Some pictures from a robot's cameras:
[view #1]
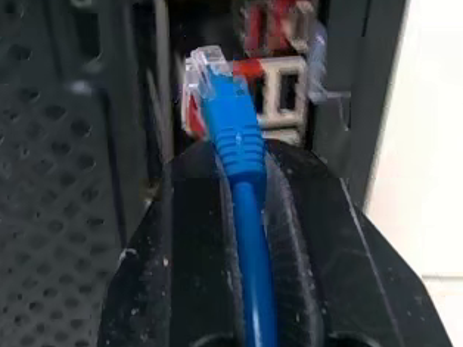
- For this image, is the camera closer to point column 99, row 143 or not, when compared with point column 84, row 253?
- yes
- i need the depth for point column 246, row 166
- about 0.083 m
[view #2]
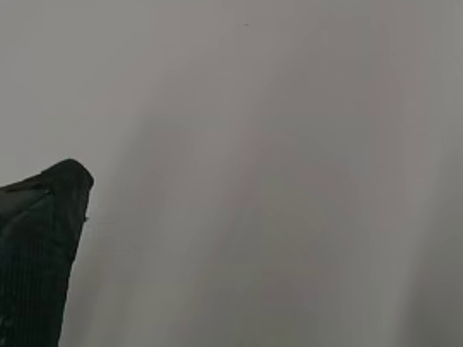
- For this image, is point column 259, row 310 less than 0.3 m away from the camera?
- yes
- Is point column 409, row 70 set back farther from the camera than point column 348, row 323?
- yes
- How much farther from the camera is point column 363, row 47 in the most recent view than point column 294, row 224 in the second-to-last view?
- 0.109 m
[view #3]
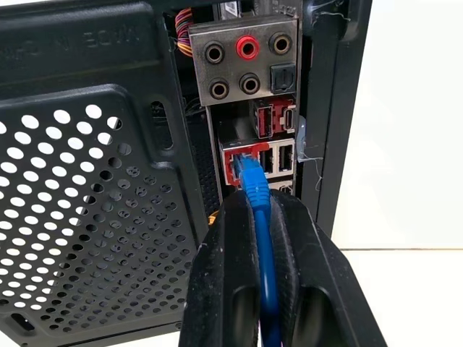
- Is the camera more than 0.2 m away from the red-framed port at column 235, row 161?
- no
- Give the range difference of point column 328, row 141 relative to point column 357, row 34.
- about 0.026 m
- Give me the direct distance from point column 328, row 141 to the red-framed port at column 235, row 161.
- about 0.045 m
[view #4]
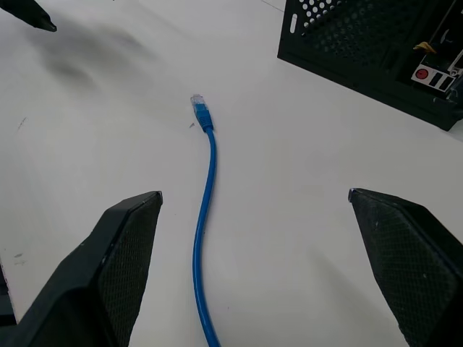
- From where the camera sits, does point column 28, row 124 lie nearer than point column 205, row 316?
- no
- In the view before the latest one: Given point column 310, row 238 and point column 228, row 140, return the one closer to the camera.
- point column 310, row 238
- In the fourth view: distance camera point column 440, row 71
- about 0.236 m
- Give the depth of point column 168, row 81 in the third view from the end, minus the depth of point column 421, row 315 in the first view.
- 0.112 m
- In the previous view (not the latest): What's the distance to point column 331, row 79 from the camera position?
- about 0.118 m
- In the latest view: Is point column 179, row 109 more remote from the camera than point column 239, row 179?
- yes
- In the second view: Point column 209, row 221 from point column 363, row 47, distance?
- about 0.064 m
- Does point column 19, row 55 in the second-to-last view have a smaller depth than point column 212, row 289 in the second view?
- yes
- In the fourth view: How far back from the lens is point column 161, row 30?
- about 0.341 m
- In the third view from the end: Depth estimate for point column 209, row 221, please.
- about 0.160 m
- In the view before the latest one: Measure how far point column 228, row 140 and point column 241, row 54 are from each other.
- about 0.035 m
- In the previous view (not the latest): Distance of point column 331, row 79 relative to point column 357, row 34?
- about 0.018 m
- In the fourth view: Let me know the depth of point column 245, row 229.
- about 0.183 m
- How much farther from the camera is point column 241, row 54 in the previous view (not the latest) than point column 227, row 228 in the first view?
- 0.041 m
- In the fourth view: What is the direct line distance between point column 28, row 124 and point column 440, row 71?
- about 0.352 m
